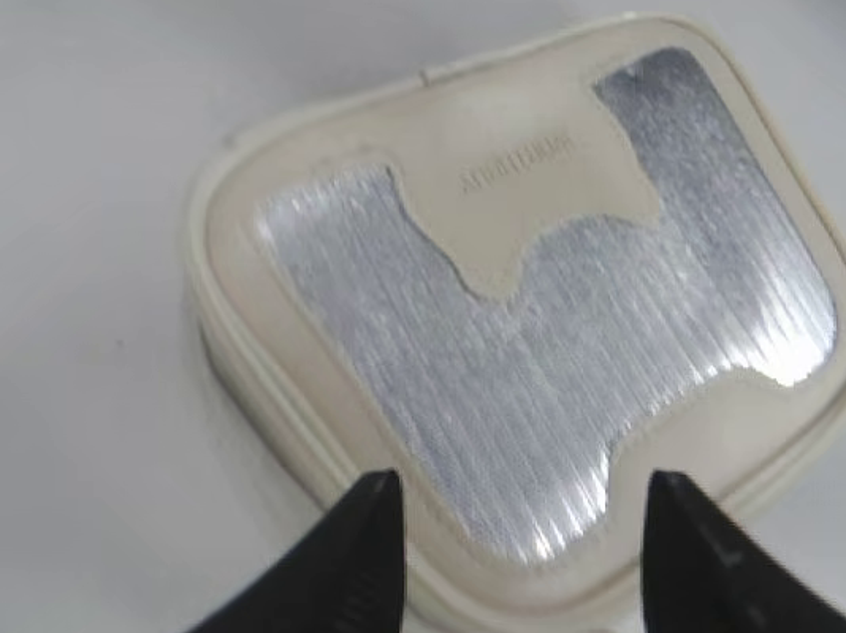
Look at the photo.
### Tell me the sideways distance I'd have to cover to line up with the bag at 525,323. Use cm.
0.2 cm to the right or so.

### How far must the end effector move forward until its tips are level with the bag at 525,323 (cm)?
9.1 cm.

